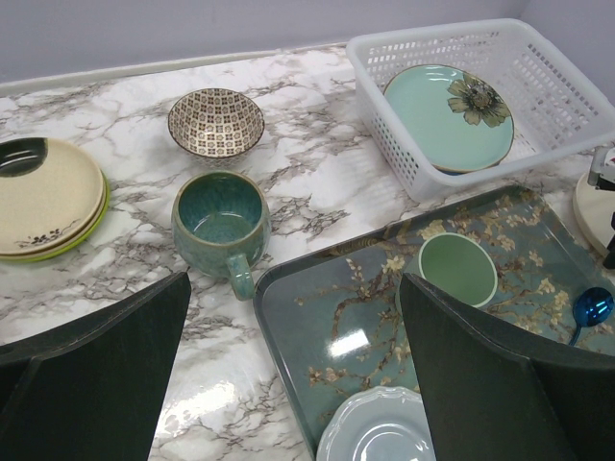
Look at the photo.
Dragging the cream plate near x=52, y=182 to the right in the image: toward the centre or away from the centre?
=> toward the centre
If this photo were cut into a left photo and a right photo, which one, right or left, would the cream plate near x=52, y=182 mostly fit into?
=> left
